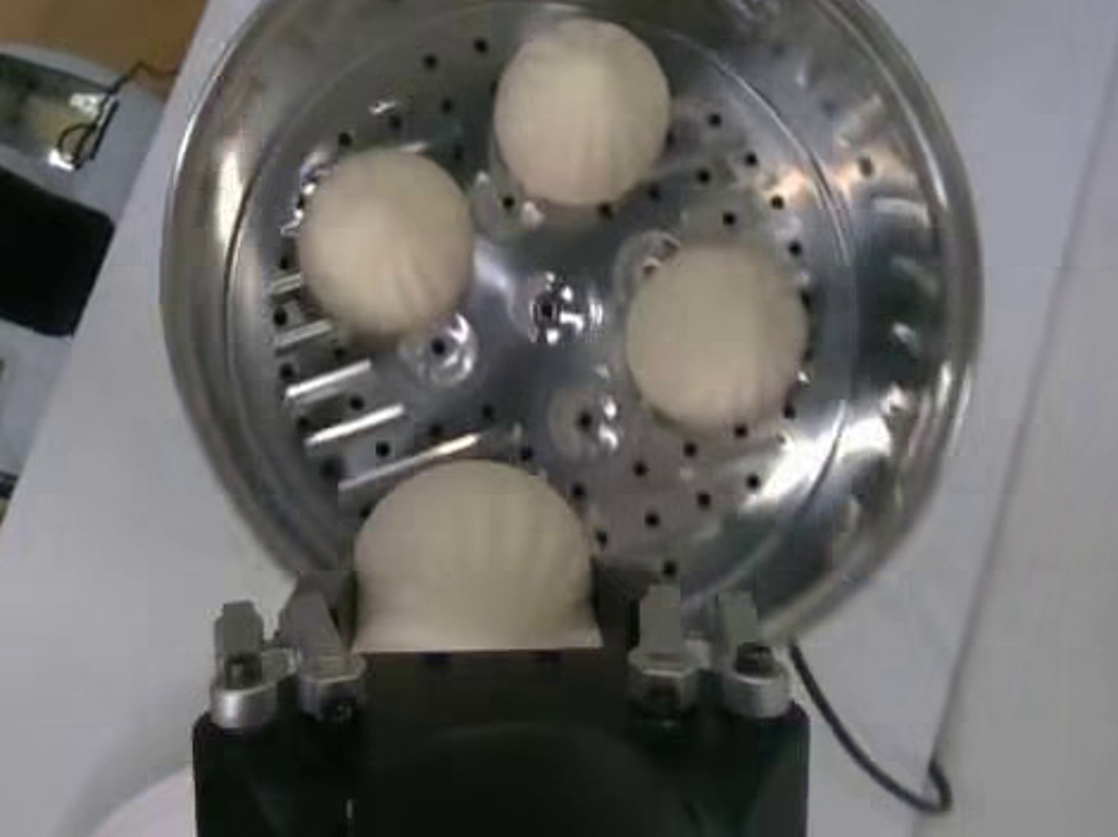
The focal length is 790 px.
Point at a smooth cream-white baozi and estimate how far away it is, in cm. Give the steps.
Location: (581, 103)
Edge pixels: (582, 20), (582, 203)
Size in pixels = 203 - 20 = 183 px
Real size ≈ 7.4 cm
Depth = focal length * real size / size in pixels = 790 * 7.4 / 183 = 31.9 cm
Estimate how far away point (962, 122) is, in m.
0.53
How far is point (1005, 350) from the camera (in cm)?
51.0
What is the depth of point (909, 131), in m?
0.29
